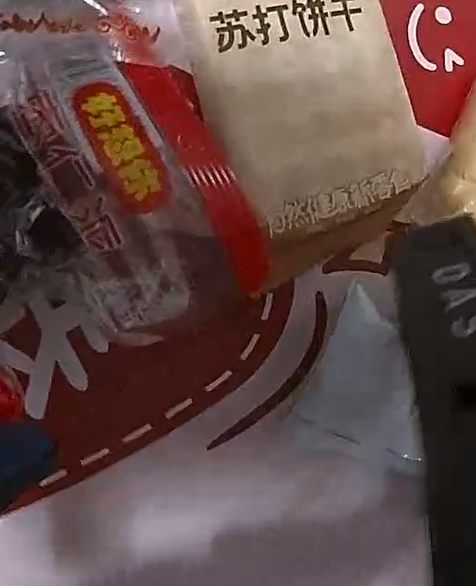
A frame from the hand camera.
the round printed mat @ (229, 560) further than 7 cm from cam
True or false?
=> true
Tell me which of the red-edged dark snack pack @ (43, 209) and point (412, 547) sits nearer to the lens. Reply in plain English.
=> The red-edged dark snack pack @ (43, 209) is nearer the lens.
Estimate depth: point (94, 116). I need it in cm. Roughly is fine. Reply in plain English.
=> The camera is 12 cm from point (94, 116).
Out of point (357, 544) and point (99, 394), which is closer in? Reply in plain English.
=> That's point (99, 394).
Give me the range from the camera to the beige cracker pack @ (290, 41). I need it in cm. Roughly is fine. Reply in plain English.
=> Approximately 13 cm.
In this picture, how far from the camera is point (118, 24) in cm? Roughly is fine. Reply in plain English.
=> 12 cm, roughly.
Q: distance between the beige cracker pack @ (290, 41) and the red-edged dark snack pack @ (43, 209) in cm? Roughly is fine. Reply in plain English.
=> Looks like 8 cm.
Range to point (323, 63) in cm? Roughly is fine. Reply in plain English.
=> Looks like 13 cm.
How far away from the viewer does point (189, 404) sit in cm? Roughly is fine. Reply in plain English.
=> It's 15 cm away.
